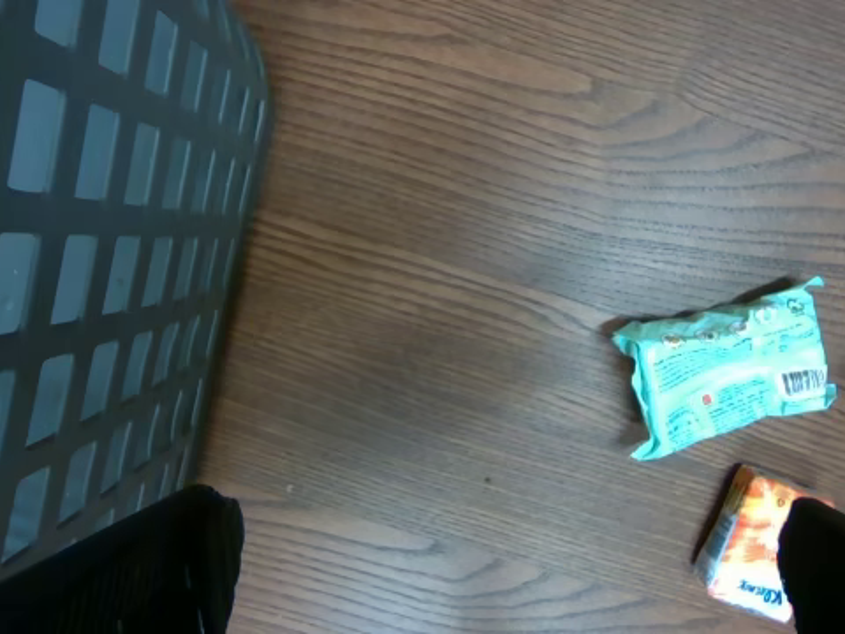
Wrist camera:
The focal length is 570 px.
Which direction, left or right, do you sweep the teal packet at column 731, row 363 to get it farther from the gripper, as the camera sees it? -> Right.
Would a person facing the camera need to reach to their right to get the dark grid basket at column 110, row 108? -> Yes.
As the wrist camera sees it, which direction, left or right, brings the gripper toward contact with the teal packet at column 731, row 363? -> Right.
